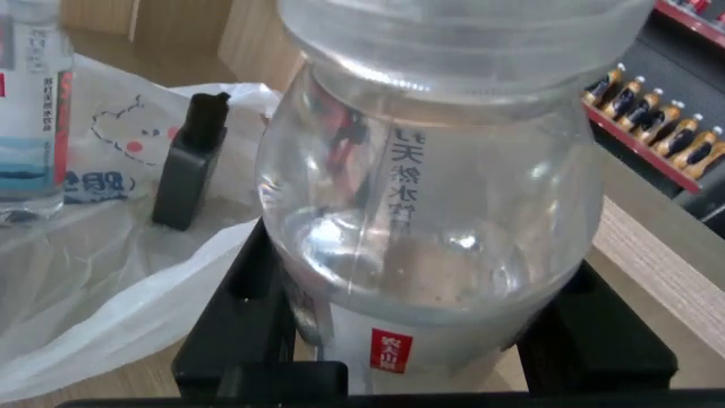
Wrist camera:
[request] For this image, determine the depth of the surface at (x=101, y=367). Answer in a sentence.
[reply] It's 23.4 cm away.
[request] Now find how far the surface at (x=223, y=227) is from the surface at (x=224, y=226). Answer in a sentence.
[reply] The distance is about 0.2 cm.
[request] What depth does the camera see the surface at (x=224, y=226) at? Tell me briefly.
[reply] 39.5 cm, roughly.
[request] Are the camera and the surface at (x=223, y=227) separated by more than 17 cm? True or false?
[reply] true
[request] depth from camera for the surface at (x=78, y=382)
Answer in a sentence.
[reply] It's 22.9 cm away.
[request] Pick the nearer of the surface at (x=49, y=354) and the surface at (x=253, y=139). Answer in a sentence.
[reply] The surface at (x=49, y=354) is nearer the lens.
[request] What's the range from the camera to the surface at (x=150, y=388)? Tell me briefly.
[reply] Around 24.4 cm.
